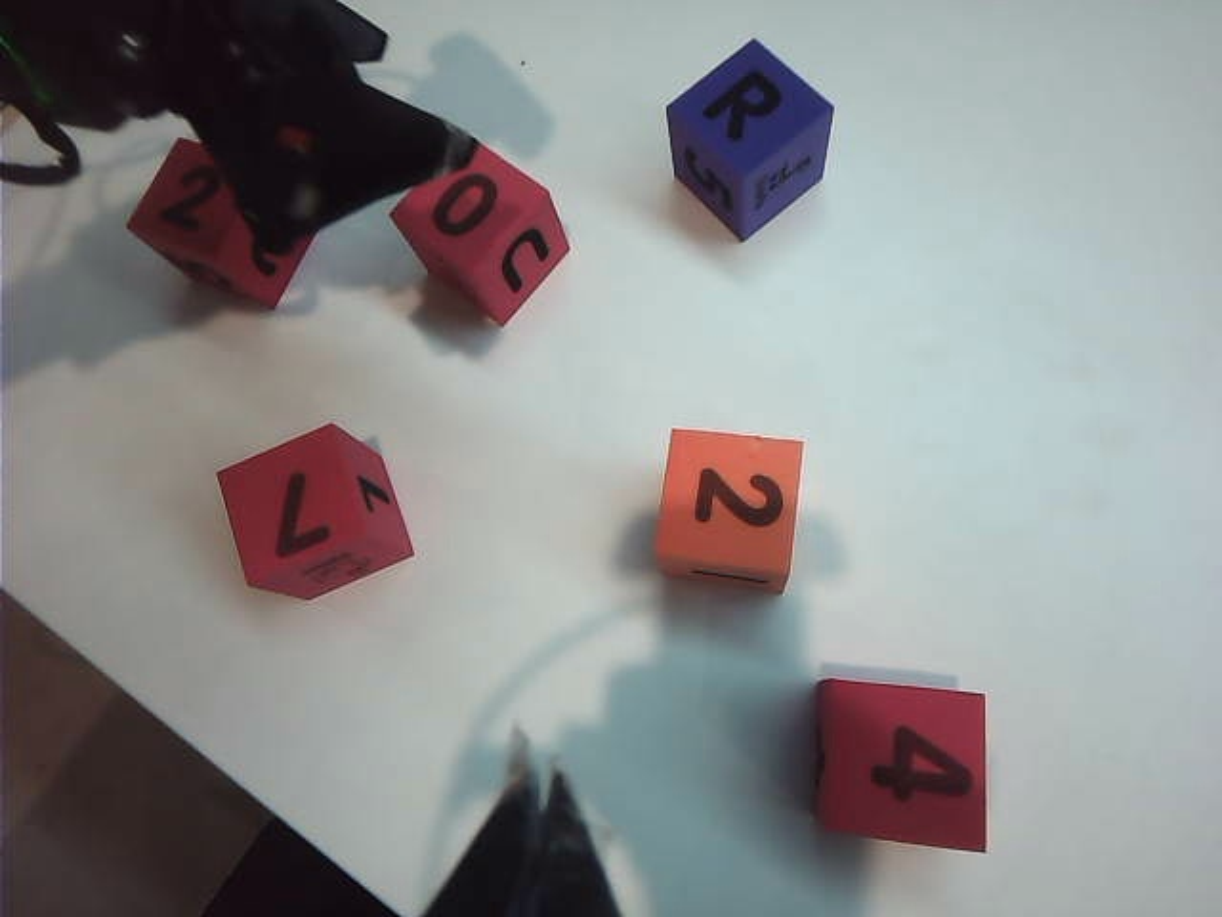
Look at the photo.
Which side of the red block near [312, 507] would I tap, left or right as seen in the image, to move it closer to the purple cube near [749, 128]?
left
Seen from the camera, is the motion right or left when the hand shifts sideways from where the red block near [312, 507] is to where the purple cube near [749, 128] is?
right
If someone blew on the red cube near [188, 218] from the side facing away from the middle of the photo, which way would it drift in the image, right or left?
right
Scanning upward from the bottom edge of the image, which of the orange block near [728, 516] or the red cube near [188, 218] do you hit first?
the orange block
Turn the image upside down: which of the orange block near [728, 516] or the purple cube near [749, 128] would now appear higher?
the orange block
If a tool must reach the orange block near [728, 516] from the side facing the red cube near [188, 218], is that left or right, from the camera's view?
left
